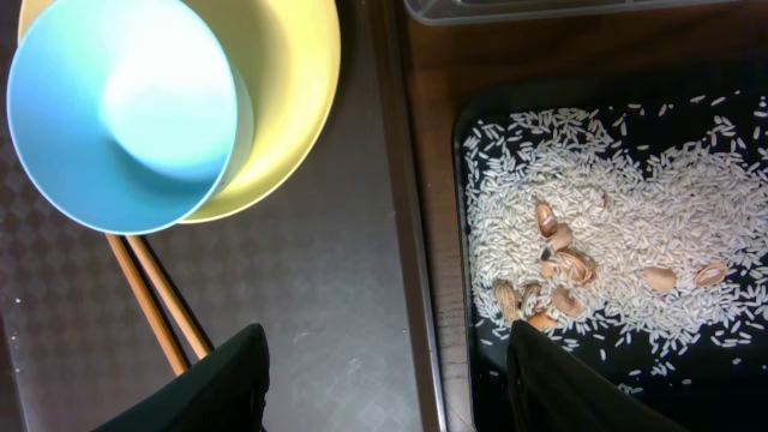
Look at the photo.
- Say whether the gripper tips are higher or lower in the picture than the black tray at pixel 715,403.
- The gripper tips are higher in the picture.
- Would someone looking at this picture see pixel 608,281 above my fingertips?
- Yes.
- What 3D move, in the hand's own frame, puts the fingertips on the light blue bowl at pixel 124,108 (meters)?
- Move the gripper 0.16 m to the left, 0.03 m up and 0.17 m forward.
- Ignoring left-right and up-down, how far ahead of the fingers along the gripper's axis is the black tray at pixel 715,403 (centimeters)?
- About 8 cm, forward only.
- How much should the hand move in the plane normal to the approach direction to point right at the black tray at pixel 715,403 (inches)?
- To line the gripper up with the black tray at pixel 715,403 in its own frame, it should move 7 in to the right and 5 in down.
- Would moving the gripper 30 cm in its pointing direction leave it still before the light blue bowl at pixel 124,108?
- no
